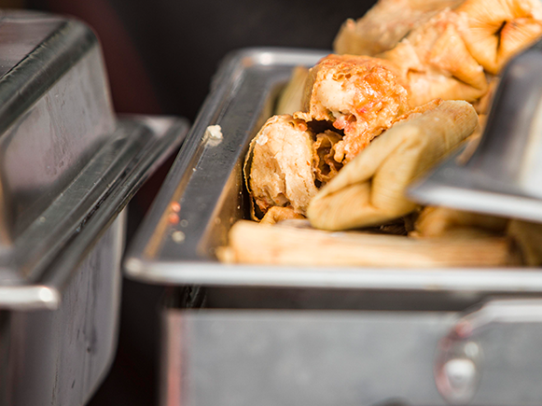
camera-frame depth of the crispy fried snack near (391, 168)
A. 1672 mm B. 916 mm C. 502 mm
C
